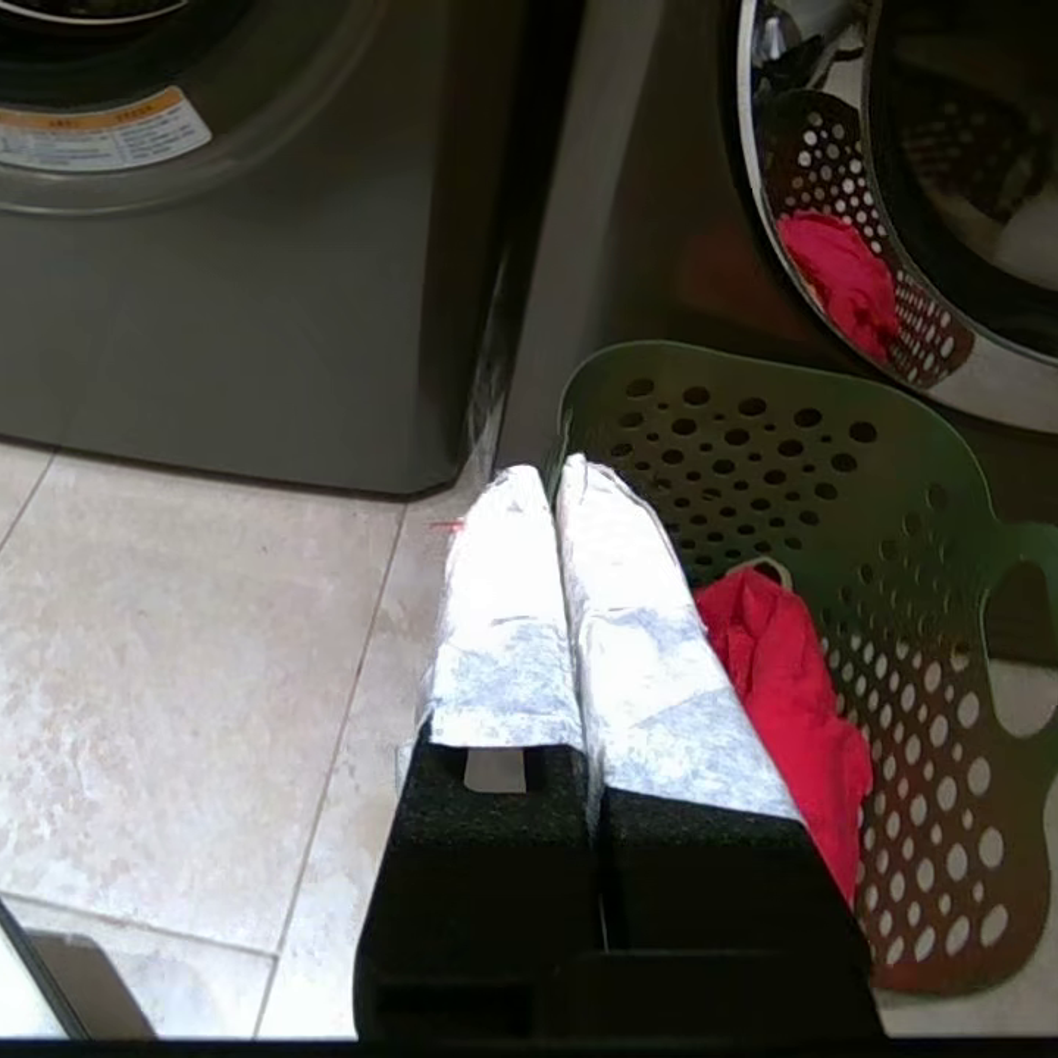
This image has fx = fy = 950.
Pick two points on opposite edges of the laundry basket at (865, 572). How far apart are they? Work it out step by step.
Actual size ≈ 35.1 cm
Endpoints: (740, 358), (1050, 890)
Apparent size = √((1050 - 740)² + (890 - 358)²) = 616 px
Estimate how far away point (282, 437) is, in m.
0.831
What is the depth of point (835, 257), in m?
0.565
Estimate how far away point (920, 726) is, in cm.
57.8
